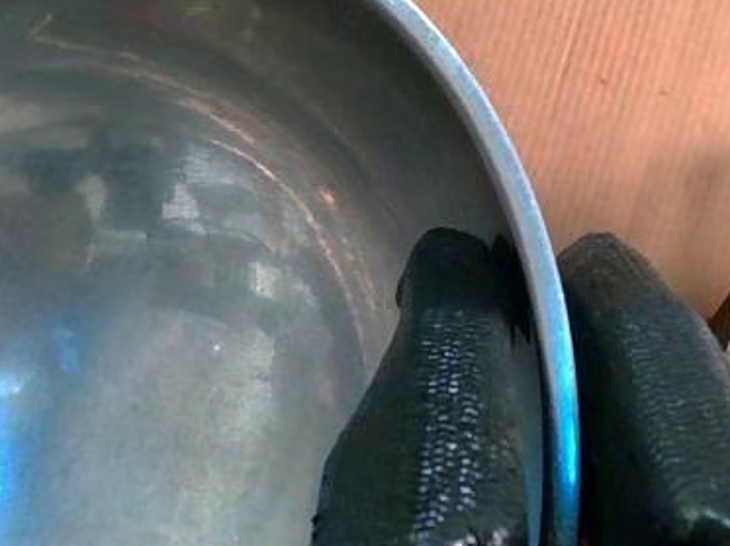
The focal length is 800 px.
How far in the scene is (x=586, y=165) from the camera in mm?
518

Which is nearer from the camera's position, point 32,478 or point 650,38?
point 32,478

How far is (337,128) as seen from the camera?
11.6 cm

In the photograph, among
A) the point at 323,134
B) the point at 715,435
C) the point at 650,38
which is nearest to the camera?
the point at 715,435

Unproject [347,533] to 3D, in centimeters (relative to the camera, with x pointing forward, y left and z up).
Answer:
(5.8, 0.1, -1.8)

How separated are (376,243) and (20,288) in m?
0.060

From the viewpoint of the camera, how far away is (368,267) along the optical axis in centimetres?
11.9

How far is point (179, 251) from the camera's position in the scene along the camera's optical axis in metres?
0.131

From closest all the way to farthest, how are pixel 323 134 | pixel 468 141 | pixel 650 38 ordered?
pixel 468 141 → pixel 323 134 → pixel 650 38

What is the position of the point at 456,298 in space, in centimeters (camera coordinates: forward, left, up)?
(7.4, -0.9, -0.2)

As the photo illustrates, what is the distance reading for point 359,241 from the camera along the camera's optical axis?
0.120 meters

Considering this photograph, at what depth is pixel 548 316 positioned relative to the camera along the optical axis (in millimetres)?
72

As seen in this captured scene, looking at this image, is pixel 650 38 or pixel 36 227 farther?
pixel 650 38

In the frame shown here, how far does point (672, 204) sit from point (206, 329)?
45.1 cm

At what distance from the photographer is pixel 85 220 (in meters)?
0.134

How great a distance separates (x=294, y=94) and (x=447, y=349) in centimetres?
6.3

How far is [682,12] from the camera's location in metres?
0.489

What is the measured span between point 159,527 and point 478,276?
72 millimetres

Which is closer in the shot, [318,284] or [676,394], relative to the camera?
[676,394]

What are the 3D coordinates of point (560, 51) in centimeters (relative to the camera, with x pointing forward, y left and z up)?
(50.5, -12.9, 14.6)

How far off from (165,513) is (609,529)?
0.259 ft

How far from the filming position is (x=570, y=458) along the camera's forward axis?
0.068 metres
